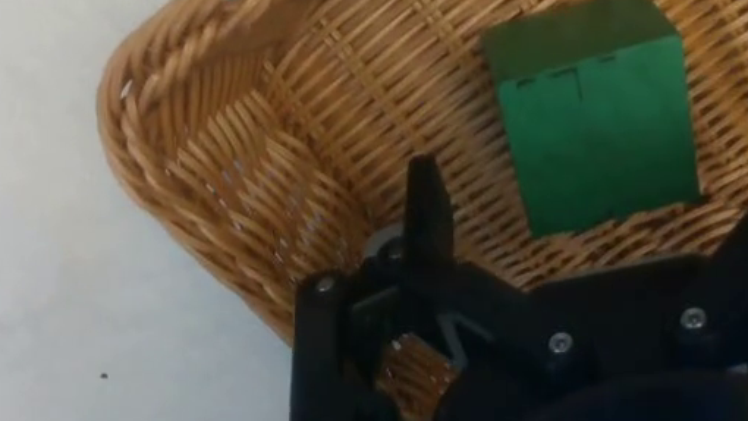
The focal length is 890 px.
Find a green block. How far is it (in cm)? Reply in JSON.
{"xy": [588, 74], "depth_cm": 23.2}
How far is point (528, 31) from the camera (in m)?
0.262
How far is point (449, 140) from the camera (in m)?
0.298
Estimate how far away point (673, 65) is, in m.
0.232
